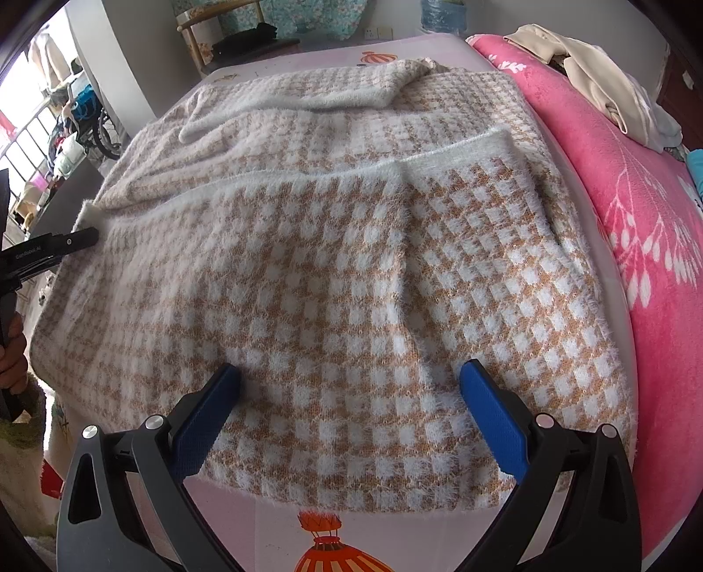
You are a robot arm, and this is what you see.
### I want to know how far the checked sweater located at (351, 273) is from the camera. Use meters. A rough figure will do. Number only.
0.13

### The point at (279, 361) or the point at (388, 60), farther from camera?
point at (388, 60)

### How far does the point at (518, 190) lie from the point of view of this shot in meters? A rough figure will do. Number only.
0.12

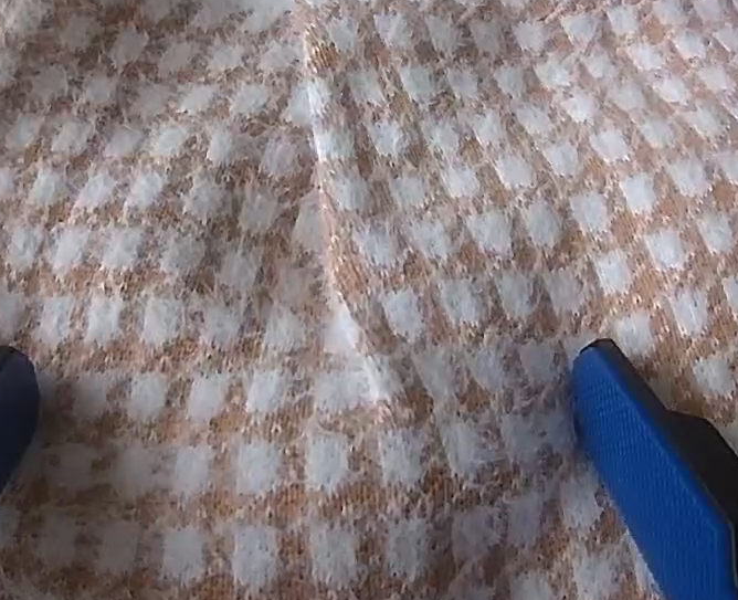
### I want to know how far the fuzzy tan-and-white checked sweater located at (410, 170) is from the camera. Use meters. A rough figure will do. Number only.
0.13

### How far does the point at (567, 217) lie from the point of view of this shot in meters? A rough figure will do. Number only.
0.13

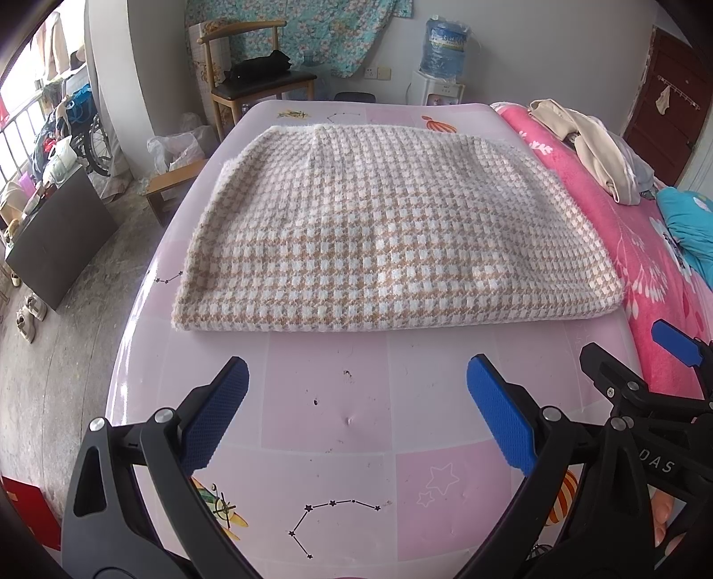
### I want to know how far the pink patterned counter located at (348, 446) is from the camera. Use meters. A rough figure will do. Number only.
0.17

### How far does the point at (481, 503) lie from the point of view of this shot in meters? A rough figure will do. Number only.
0.15

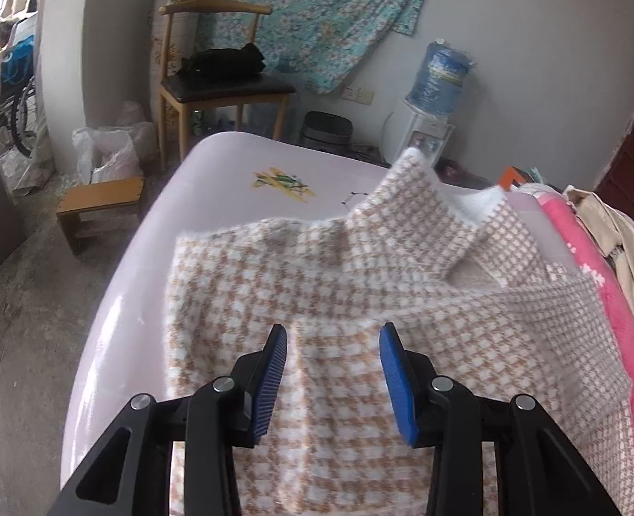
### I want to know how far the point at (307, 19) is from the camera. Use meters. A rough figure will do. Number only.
1.04

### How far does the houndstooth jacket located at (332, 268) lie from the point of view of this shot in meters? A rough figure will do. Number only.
0.22

